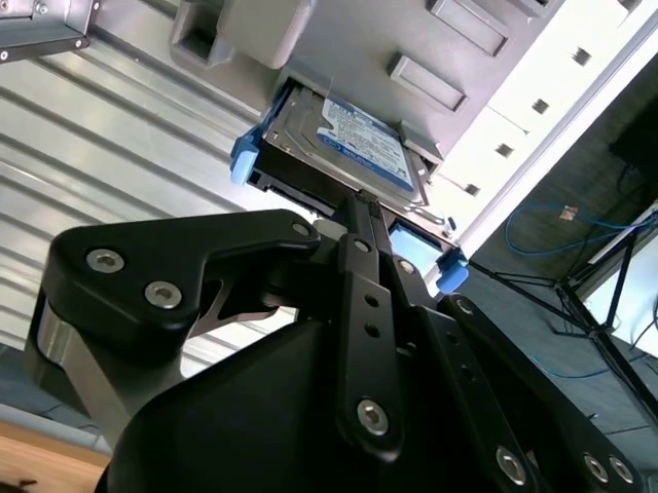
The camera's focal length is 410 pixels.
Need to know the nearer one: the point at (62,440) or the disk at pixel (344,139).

The disk at pixel (344,139).

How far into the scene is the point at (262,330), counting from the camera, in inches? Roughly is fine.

17 in.

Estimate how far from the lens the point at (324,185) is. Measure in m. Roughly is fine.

0.18 m.

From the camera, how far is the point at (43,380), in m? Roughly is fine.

0.08 m.

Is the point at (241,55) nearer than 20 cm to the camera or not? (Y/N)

N.

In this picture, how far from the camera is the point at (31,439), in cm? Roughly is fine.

78 cm.

